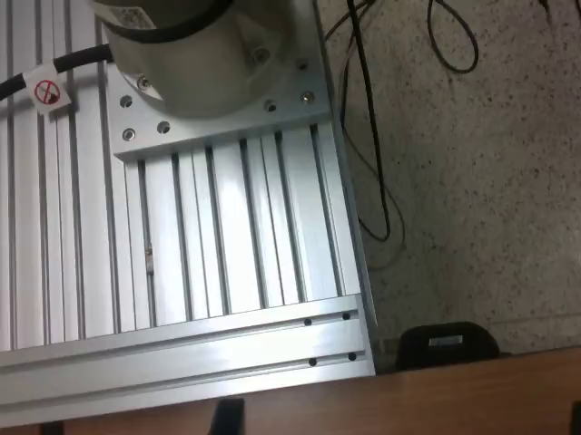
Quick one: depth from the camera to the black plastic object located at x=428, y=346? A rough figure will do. Roughly 748 mm
